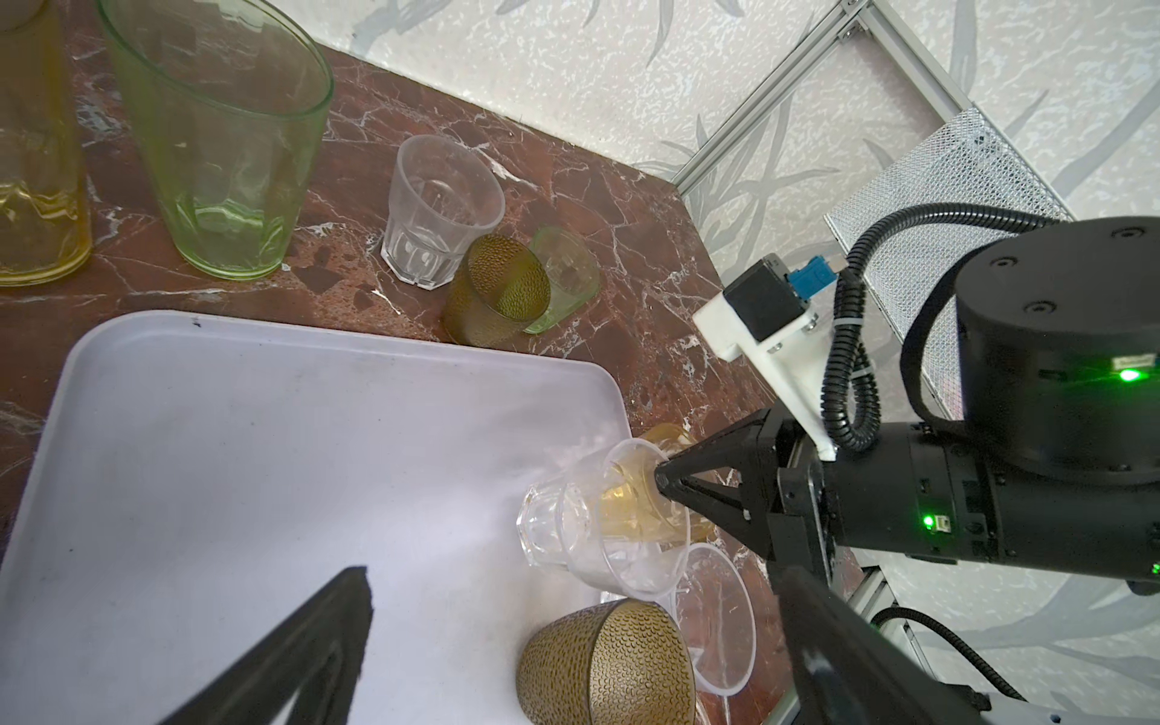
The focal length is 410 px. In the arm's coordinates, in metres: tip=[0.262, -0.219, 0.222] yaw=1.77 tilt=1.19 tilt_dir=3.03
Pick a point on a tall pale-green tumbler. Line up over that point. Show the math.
Tall pale-green tumbler: at (223, 74)
Going straight down, the gripper lands at: (361, 637)
Gap right in the picture ~ -0.160 m
Gap up in the picture ~ 0.230 m
Picture right, in the arm's axes = (cos(yaw), sin(yaw)) = (cos(1.77), sin(1.77)) = (-0.198, 0.980)
Picture up, in the arm's axes = (-sin(yaw), cos(yaw)) = (-0.980, -0.198)
Move = gap right * picture right + gap up * picture up = -0.160 * (-0.198, 0.980) + 0.230 * (-0.980, -0.198) = (-0.194, -0.202) m
Target = tip + move = (0.262, -0.219) + (-0.194, -0.202) = (0.068, -0.421) m
Length of the move = sqrt((-0.194)**2 + (-0.202)**2) = 0.280 m
Lined up before the move (within 0.02 m)? 0.280 >= 0.02, so no
